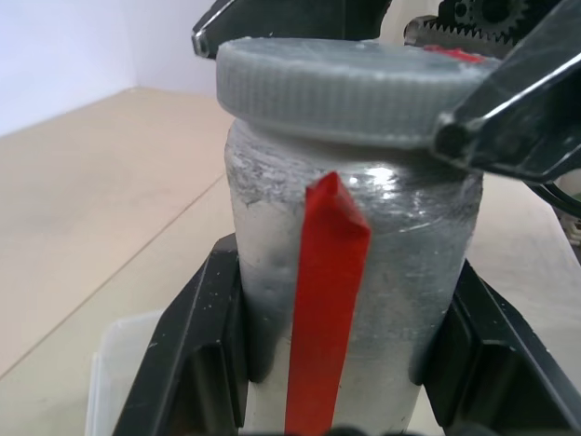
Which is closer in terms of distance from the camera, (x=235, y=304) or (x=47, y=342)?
(x=235, y=304)

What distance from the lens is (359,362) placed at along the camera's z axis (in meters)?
0.065

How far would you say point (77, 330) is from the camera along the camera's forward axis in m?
0.267

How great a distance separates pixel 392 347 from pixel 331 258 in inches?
0.88

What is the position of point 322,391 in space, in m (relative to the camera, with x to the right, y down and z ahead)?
(0.006, 0.032, 0.066)

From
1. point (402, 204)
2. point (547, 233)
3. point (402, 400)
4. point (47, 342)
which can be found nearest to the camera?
point (402, 204)

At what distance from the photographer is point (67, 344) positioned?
257 millimetres

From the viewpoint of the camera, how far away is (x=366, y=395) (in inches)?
2.74

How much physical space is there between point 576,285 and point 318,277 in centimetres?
35.6

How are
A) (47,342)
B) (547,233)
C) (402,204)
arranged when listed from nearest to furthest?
(402,204), (47,342), (547,233)

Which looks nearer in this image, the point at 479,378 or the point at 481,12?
the point at 479,378

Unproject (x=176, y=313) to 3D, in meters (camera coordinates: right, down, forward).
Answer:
(-0.020, 0.017, 0.064)

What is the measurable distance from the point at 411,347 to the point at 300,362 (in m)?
0.020

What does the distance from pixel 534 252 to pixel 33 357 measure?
0.431m

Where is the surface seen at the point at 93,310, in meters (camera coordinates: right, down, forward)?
(-0.153, 0.072, 0.282)

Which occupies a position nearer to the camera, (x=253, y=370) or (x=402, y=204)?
(x=402, y=204)

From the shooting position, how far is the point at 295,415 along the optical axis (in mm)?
70

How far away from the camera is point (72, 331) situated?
0.874ft

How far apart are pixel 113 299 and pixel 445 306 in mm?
288

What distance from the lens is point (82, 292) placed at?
29.7cm

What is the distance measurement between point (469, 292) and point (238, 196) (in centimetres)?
4.6

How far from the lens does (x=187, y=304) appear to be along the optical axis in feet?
0.216

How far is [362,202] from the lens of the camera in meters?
0.054
